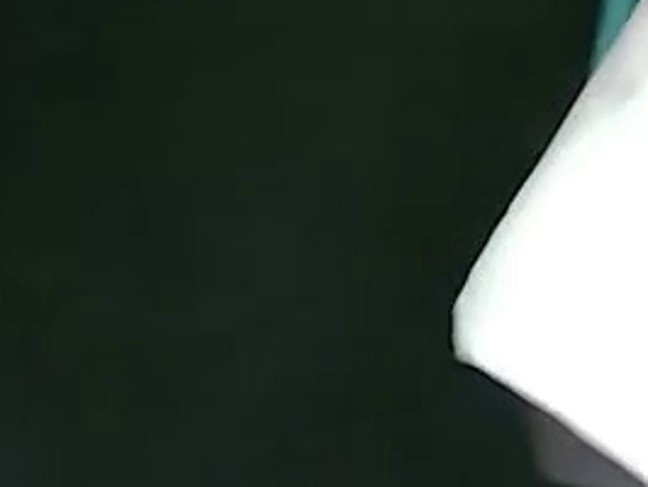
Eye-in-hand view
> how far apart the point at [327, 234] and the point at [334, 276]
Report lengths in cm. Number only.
1.2
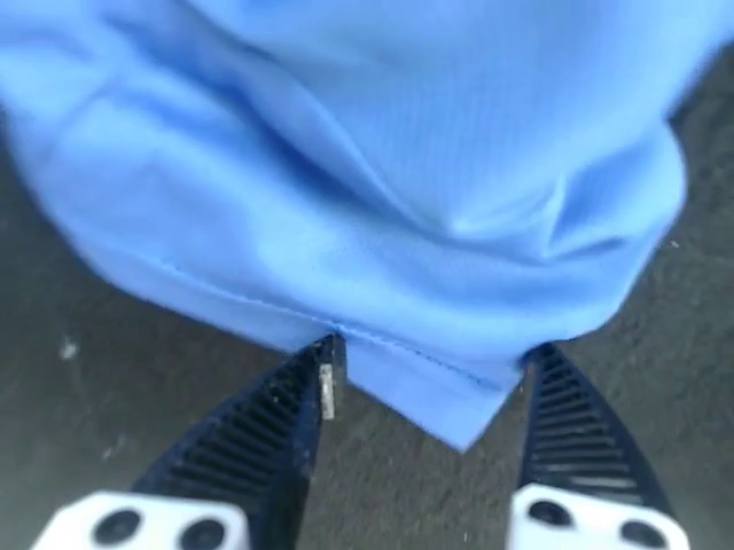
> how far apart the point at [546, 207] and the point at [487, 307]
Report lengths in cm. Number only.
2.5
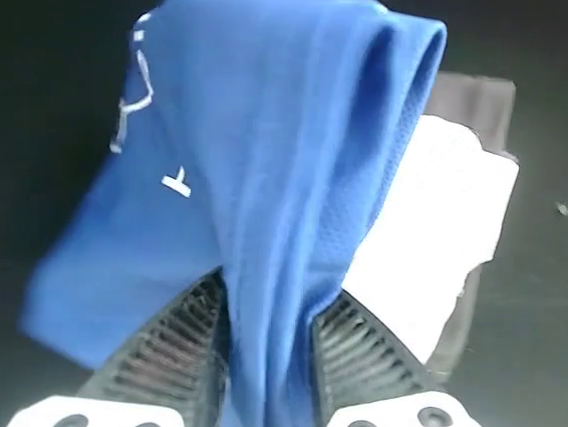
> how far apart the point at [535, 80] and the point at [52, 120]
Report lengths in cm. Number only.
34.0
